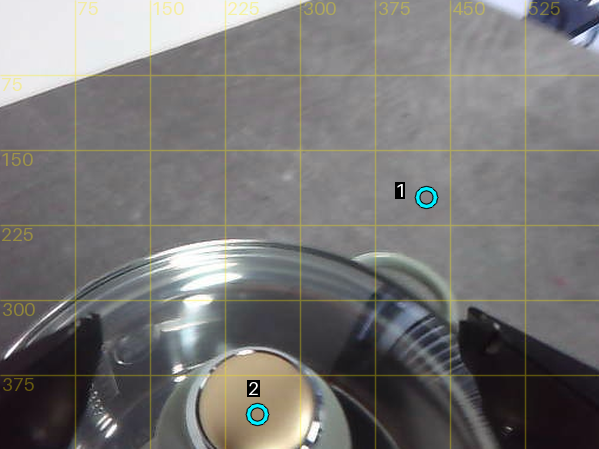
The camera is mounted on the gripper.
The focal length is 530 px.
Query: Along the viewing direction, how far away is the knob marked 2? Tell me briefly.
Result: The knob marked 2 has a depth from the camera of 0.178 m.
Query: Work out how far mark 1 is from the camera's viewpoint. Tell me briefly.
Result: Mark 1 has a depth from the camera of 0.540 m.
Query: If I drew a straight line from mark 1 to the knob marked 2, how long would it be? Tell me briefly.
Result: The straight-line distance between mark 1 and the knob marked 2 is 0.399 m.
